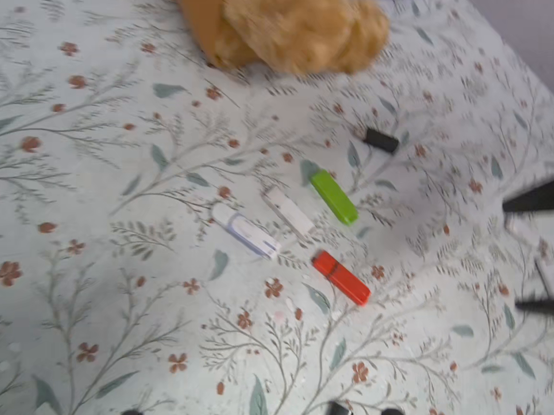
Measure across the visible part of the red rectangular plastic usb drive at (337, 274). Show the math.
Real size ≈ 5.9 cm
Edge pixels: (315, 255), (368, 300)
Size in the image = √((368 − 315)² + (300 − 255)²) = 70 px
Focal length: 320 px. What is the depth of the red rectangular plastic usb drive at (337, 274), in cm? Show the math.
Distance = focal length × real size ÷ size in the image = 320 × 5.9 ÷ 70 = 27.0 cm
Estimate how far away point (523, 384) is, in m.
0.310
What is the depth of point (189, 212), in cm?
27.5
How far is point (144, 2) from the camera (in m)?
0.347
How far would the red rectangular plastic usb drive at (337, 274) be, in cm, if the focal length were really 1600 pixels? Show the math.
Distance = focal length × real size ÷ size in the image = 1600 × 5.9 ÷ 70 = 134.9 cm
